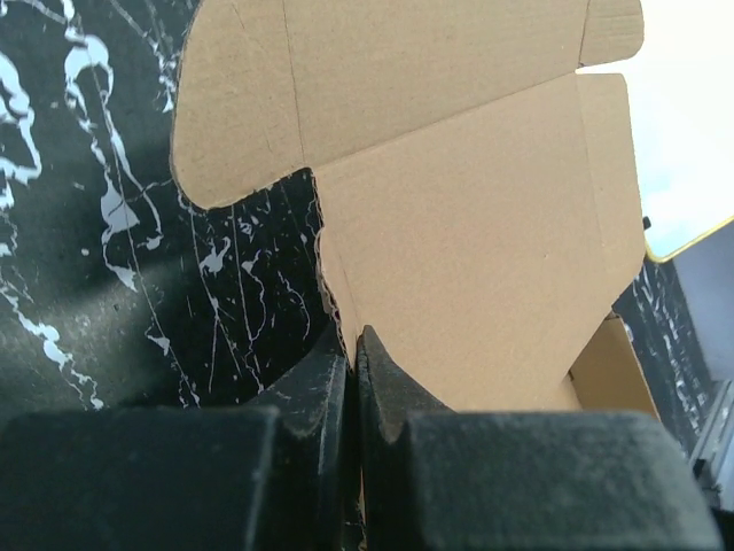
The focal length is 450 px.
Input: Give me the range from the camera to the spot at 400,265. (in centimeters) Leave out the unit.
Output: 16.0
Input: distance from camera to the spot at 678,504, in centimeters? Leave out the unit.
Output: 2.9
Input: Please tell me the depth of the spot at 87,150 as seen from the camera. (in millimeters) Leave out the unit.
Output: 198
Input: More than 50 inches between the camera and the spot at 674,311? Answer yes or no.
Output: no
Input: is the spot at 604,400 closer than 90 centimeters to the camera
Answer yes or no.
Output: yes
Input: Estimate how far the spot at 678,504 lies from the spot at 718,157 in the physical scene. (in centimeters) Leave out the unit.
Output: 64.2
